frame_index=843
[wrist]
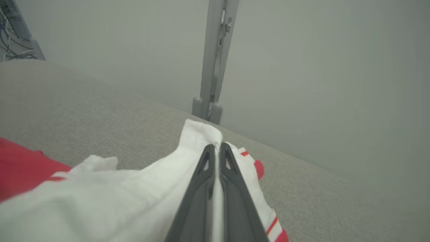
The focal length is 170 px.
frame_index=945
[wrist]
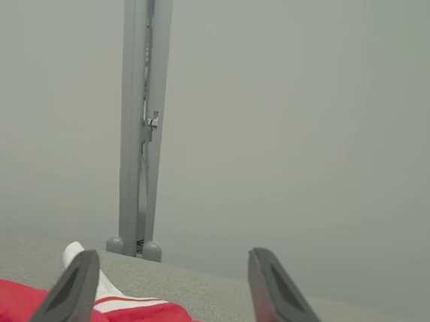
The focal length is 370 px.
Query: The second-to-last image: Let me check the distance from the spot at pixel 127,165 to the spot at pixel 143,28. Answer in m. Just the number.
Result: 0.462
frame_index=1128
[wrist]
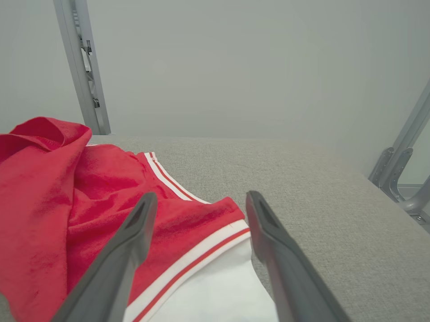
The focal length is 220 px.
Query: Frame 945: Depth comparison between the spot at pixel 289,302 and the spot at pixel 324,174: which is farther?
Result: spot at pixel 324,174
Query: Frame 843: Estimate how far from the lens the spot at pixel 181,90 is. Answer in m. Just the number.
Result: 0.604
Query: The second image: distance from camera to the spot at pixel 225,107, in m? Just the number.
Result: 0.631
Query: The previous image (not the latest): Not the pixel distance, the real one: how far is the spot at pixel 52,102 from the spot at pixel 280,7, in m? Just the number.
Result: 0.417
